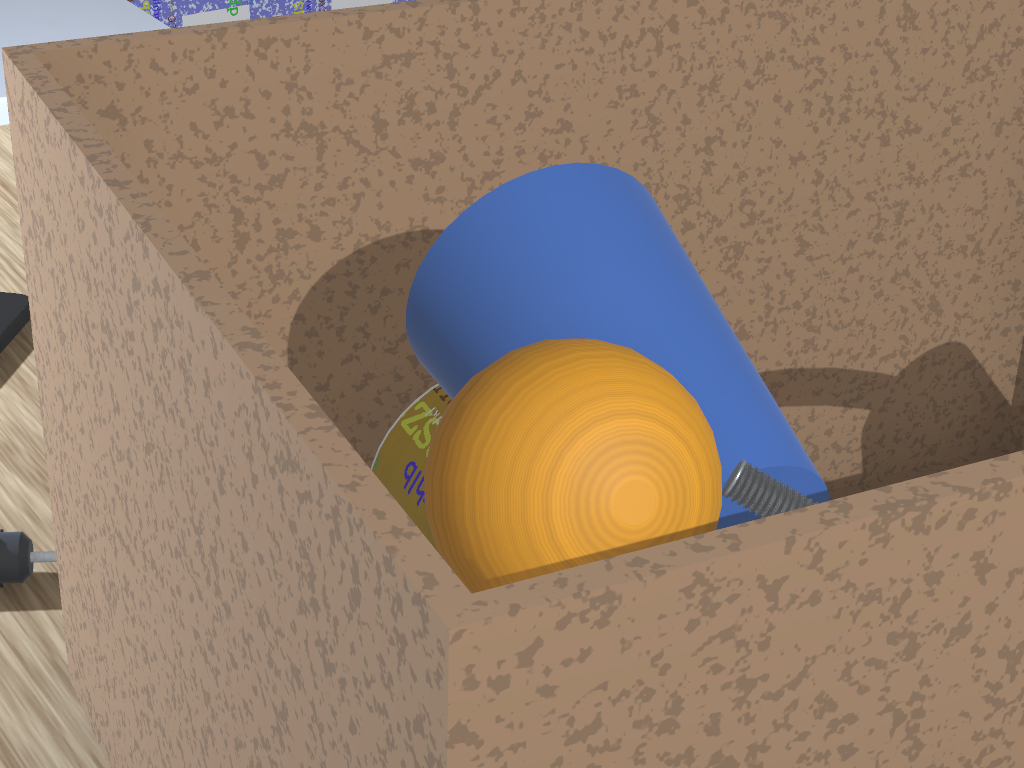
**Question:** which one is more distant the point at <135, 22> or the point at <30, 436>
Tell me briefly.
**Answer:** I'd go with the point at <135, 22>.

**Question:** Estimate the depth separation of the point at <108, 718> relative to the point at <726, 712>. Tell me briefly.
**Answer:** About 9.8 inches further away.

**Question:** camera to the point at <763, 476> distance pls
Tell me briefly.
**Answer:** About 16.1 inches.

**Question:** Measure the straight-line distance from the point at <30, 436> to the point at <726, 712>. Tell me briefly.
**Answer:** Around 19.8 inches.

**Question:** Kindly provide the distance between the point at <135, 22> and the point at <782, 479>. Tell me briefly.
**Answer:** Estimated: 70.3 inches.

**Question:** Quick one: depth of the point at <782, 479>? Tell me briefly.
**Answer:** I'd estimate 17.7 inches.

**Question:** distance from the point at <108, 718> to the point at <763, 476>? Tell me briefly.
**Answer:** Somewhere around 9.8 inches.

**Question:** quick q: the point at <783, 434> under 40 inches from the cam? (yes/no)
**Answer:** yes

